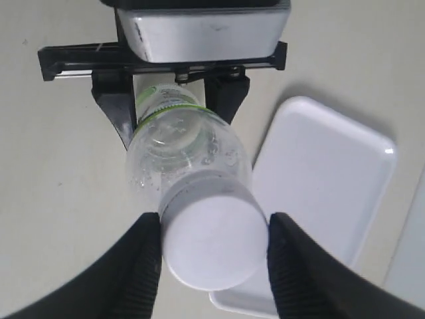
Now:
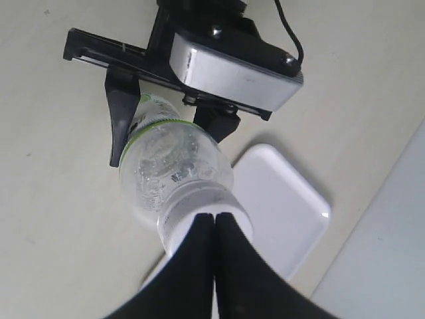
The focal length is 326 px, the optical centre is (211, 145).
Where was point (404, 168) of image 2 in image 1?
out of view
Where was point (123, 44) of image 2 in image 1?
[100, 45]
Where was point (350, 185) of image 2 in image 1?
[410, 110]
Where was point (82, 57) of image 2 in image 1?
[63, 73]
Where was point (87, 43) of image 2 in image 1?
[61, 56]
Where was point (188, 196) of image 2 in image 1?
[187, 191]
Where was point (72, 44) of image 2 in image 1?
[45, 63]
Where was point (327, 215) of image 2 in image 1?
[391, 151]
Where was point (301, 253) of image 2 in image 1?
[374, 199]
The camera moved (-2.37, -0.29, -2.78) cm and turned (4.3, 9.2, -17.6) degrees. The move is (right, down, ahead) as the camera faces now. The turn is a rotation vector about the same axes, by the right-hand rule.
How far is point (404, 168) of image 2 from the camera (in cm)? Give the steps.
Same point in image 1: out of view, so can't triangulate
Depth by eye ≈ 52.9 cm
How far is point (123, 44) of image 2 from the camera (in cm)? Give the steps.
Same point in image 1: (100, 45)
Lens distortion: small
Without the rotation = (100, 45) rotated by (-4.3, -9.2, 17.6) degrees = (76, 28)
Parallax in x = 76 − 123 = -47 px
Pixels from centre = 76 − 211 = -135 px
Depth = (focal length × move right − pixels from centre × move ahead) / parallax = (326 × (-2.37) − (-135) × (-2.78)) / (-47) = (-772.62 − 375.3) / (-47) = -1147.92 / (-47) = 24.4 cm
